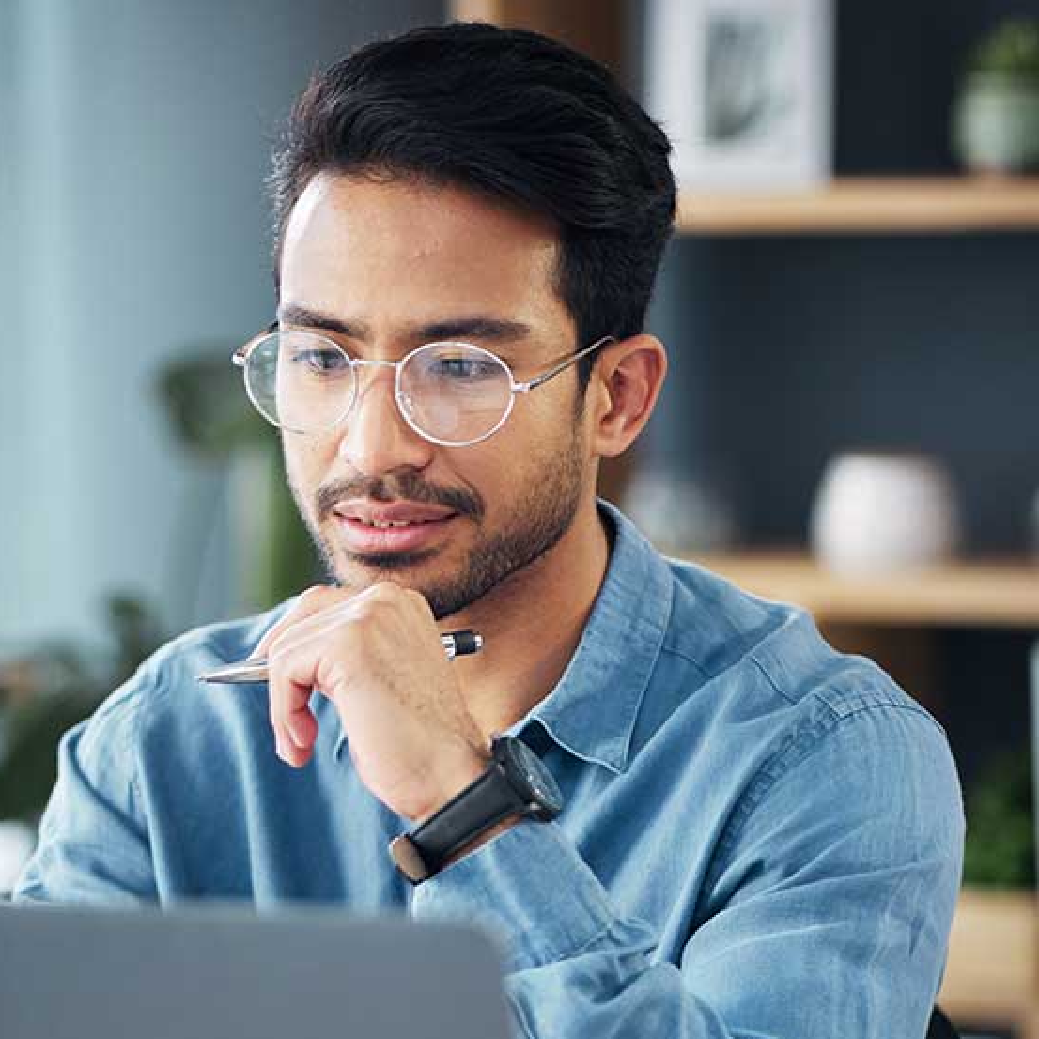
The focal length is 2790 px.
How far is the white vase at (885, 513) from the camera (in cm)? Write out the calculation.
Endpoints: (811, 513), (959, 513)
Real size ~ 15.5 cm
Apparent size = 959 - 811 = 148 px
Depth = focal length * real size / apparent size = 2790 * 15.5 / 148 = 292.2 cm
